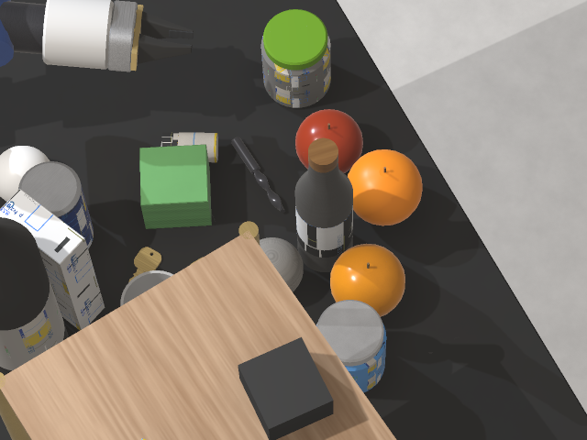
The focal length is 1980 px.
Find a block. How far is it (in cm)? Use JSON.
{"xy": [285, 389], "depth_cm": 172.6}
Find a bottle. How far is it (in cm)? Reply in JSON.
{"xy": [324, 208], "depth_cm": 201.1}
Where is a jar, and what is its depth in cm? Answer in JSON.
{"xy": [356, 339], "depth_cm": 200.8}
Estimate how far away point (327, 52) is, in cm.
216.8
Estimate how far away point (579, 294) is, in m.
3.06
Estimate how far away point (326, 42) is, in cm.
215.3
